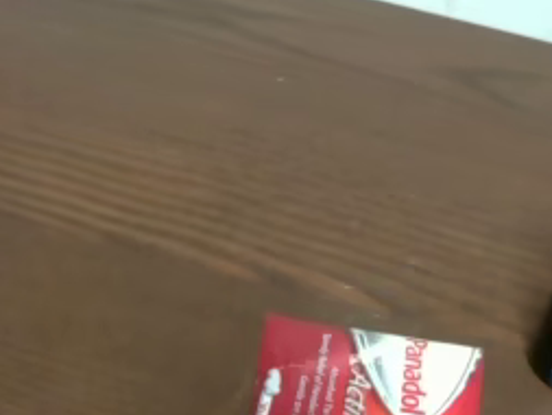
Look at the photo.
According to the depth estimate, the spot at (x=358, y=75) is 50 centimeters from the camera.
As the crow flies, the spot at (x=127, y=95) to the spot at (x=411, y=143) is 17 centimeters.
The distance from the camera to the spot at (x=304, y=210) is 38 centimeters.
